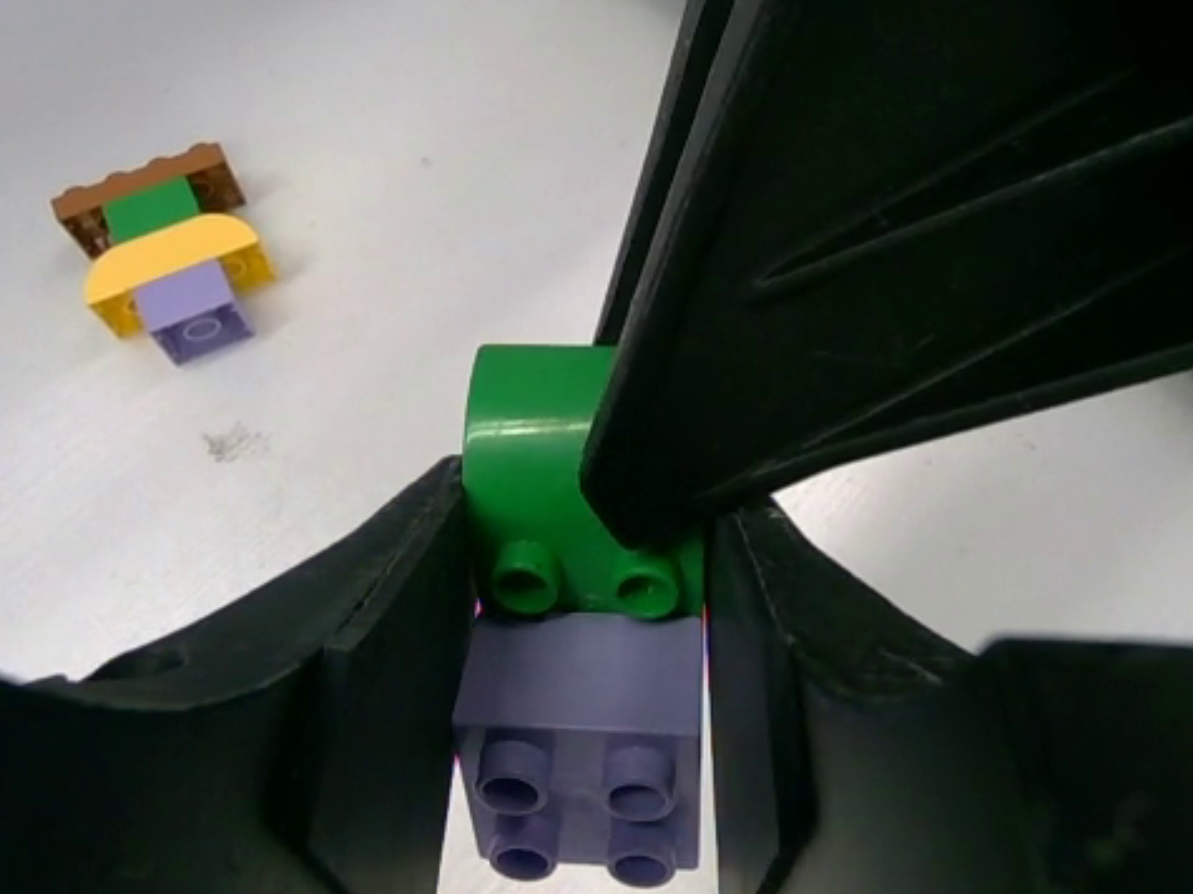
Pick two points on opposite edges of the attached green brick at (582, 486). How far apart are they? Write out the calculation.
Actual size ≈ 3.4 cm
Opposite edges: (582, 347), (582, 608)
Apparent size = 608 − 347 = 261 px
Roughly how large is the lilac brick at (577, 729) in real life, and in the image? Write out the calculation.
Actual size ≈ 3.3 cm
Opposite edges: (575, 861), (580, 612)
Apparent size = √((580 − 575)² + (861 − 612)²) = 249 px
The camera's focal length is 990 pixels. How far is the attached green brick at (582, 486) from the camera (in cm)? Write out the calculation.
Distance = focal length × actual size ÷ apparent size = 990 × 3.4 ÷ 261 = 12.9 cm
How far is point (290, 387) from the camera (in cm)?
36.6
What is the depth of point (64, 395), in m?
0.358
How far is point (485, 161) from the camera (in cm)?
41.1
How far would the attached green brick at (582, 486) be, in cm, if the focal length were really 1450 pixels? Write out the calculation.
Distance = focal length × actual size ÷ apparent size = 1450 × 3.4 ÷ 261 = 18.9 cm
